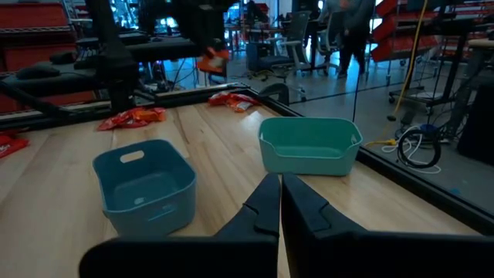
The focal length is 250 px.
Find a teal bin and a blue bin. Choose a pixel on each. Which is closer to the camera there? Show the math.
Teal bin: at (309, 145), depth ~ 45.8 cm
Blue bin: at (148, 184), depth ~ 38.0 cm
Comparison: 38.0 < 45.8
Answer: blue bin
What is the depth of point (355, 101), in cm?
306.8
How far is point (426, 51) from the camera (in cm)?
334.6
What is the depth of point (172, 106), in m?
0.723
